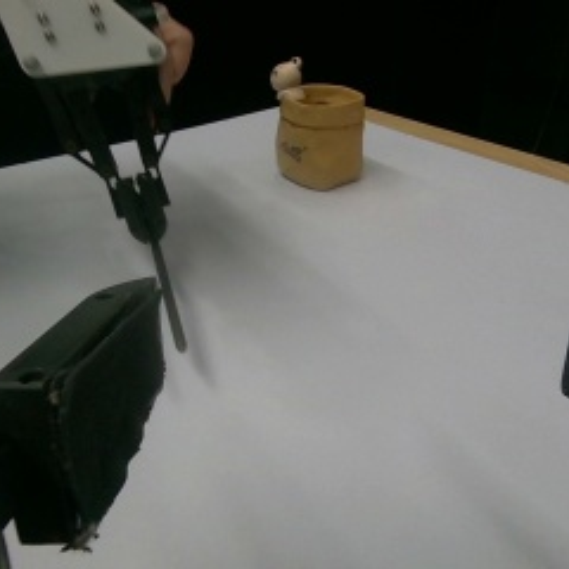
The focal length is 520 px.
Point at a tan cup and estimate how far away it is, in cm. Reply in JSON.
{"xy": [321, 124], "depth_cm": 43.4}
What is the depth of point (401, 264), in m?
0.357
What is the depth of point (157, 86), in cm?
28.4
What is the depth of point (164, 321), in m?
0.312
